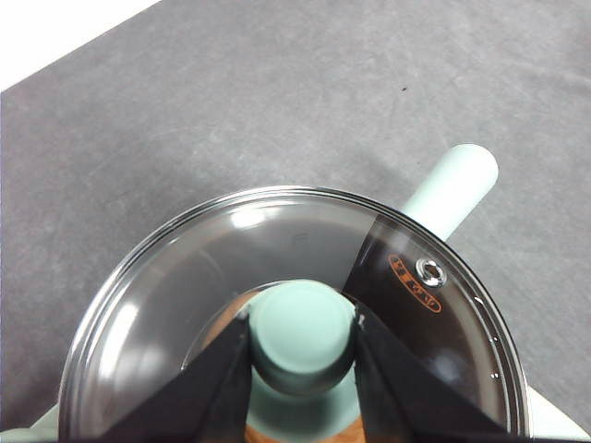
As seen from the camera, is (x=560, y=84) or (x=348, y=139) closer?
(x=348, y=139)

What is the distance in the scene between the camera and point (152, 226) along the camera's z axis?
33.9 centimetres

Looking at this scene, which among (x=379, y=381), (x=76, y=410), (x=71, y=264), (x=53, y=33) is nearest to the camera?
(x=379, y=381)

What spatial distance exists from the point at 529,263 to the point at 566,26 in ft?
0.985

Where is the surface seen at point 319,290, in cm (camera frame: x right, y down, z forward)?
(0.4, 1.9, 11.4)

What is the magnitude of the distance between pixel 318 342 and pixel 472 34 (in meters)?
0.448

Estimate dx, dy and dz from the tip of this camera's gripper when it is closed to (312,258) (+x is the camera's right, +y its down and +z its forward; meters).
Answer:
(0.003, -0.013, 0.062)

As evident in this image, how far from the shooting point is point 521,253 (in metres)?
0.331

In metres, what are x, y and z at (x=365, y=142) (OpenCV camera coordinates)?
(0.057, -0.072, 0.381)

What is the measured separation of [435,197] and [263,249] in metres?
0.097

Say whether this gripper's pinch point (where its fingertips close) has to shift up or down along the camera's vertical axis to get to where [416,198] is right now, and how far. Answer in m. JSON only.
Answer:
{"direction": "up", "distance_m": 0.042}

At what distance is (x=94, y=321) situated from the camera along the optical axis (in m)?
0.156

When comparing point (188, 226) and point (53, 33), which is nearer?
point (188, 226)

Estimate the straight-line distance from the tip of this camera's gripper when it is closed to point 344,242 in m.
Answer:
0.066

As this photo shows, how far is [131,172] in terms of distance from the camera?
36.3 cm

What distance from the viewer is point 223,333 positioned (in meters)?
0.105

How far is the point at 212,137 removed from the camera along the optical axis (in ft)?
1.253

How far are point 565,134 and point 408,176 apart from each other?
0.157 meters

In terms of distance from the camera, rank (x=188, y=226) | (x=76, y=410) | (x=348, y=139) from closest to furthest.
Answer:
(x=76, y=410), (x=188, y=226), (x=348, y=139)

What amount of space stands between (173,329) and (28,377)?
184mm

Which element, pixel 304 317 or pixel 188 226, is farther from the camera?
pixel 188 226

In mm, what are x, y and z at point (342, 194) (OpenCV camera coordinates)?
(17, -12, 184)

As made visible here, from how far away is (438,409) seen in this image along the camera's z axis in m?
0.073

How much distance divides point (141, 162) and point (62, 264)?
0.344 ft

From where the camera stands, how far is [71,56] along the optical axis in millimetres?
430

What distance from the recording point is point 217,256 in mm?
182

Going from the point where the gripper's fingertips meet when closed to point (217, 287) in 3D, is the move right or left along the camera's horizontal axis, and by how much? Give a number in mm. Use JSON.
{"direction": "left", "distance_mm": 38}
